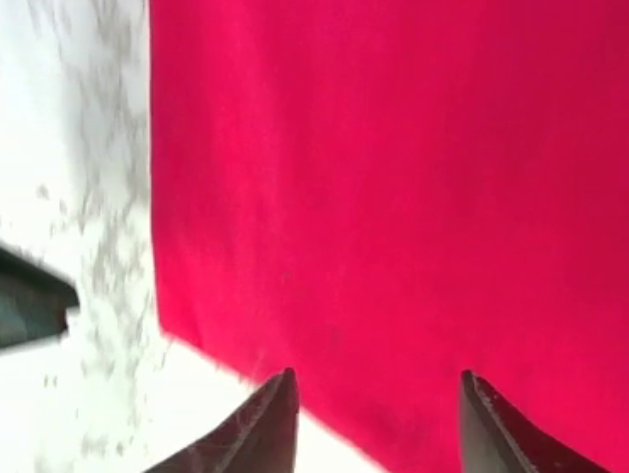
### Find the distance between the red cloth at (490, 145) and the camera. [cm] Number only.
20.2

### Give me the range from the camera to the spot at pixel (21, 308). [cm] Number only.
23.6

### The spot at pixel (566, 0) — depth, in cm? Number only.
17.8

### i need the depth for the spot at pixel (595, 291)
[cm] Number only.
19.2

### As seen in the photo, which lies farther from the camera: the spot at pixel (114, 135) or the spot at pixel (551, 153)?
spot at pixel (114, 135)

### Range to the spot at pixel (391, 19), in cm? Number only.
21.7

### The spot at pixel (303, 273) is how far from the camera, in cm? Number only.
25.8

